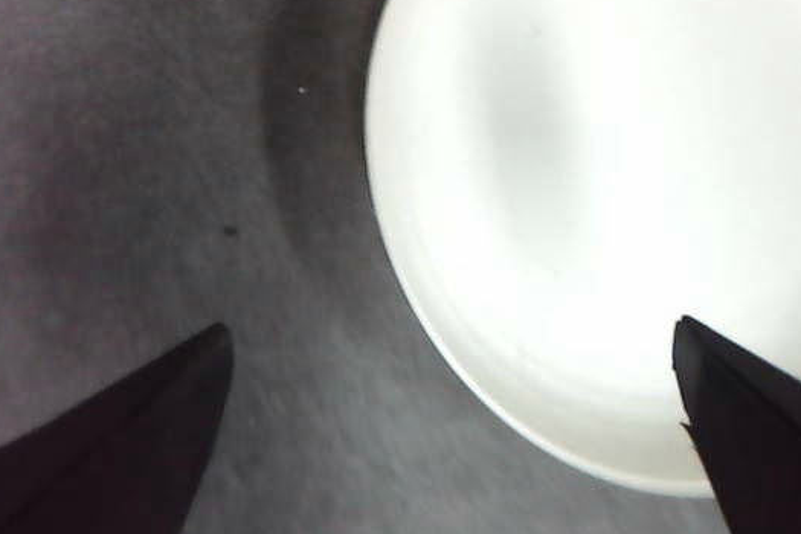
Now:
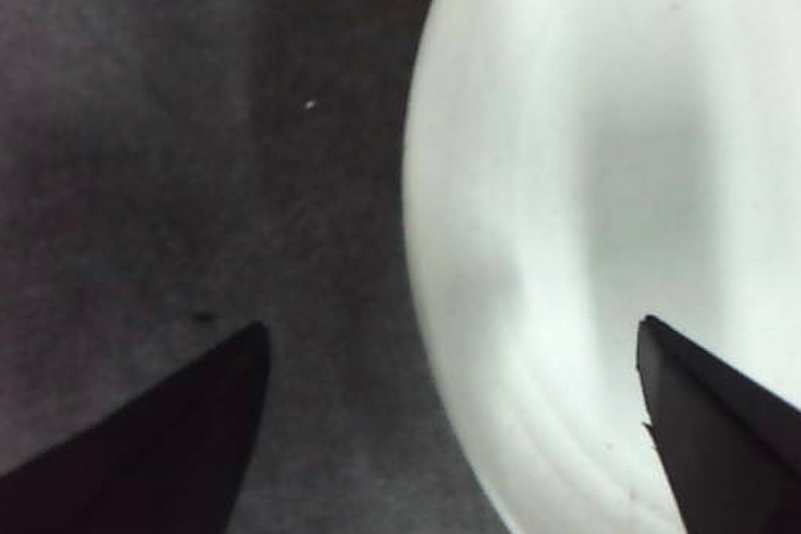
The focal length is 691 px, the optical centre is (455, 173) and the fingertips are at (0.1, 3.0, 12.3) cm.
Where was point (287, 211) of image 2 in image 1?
[286, 158]
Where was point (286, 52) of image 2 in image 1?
[285, 56]
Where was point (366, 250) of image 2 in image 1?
[340, 185]
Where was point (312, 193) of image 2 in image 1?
[303, 147]
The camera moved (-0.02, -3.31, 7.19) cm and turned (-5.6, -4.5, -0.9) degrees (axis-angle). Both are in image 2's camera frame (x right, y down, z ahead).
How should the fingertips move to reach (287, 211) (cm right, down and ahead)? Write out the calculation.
In image 1: (286, 158)
Lens distortion: small
With the camera's turn undone = (286, 158) rotated by (5.6, 4.5, 0.9) degrees = (342, 89)
Parallax in y = 89 - 211 = -122 px
Pixels from centre = 89 - 173 = -84 px
Depth = (focal length * move down - pixels from centre * move ahead) / parallax = (691 * (-3.31) - (-84) * 7.19) / (-122) = (-2287.21 - (-603.96)) / (-122) = -1683.25 / (-122) = 13.8 cm
Right of the camera = (x - centre x) * depth / focal length = (287 - 455) * 13.8 / 691 = -3.4 cm
Down from the camera = (y - centre y) * depth / focal length = (211 - 173) * 13.8 / 691 = 0.8 cm
Offset = (right, down, depth) - fingertips = (-3.4, 0.8, 13.8) - (0.1, 3.0, 12.3) = (-3.5, -2.2, 1.5) cm
Would closing now pinch that exact spot? no
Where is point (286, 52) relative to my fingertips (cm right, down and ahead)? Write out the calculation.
In image 1: (285, 56)
Lens distortion: small
With the camera's turn undone = (285, 56) rotated by (5.6, 4.5, 0.9) degrees = (341, -15)
Parallax in y = -15 - 52 = -67 px
Pixels from centre = -15 - 173 = -188 px
Depth = (focal length * move down - pixels from centre * move ahead) / parallax = (691 * (-3.31) - (-188) * 7.19) / (-67) = (-2287.21 - (-1351.72)) / (-67) = -935.49 / (-67) = 14.0 cm
Right of the camera = (x - centre x) * depth / focal length = (286 - 455) * 14.0 / 691 = -3.4 cm
Down from the camera = (y - centre y) * depth / focal length = (52 - 173) * 14.0 / 691 = -2.5 cm
Offset = (right, down, depth) - fingertips = (-3.4, -2.5, 14.0) - (0.1, 3.0, 12.3) = (-3.5, -5.5, 1.7) cm
Would closing now pinch that exact spot? no
